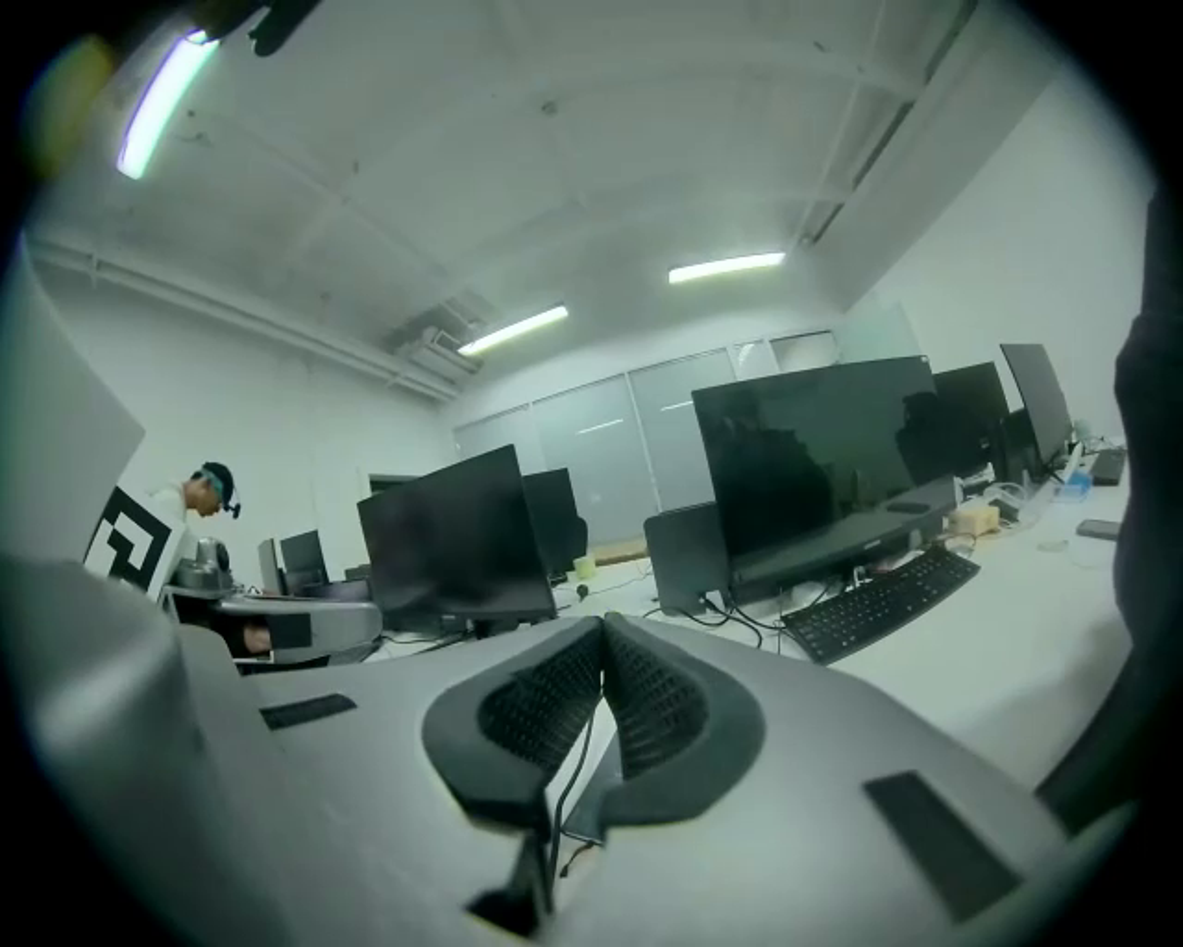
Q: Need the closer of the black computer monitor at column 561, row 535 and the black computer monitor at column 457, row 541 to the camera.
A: The black computer monitor at column 457, row 541.
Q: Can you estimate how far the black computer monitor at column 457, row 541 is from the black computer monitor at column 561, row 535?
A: 55.5 cm.
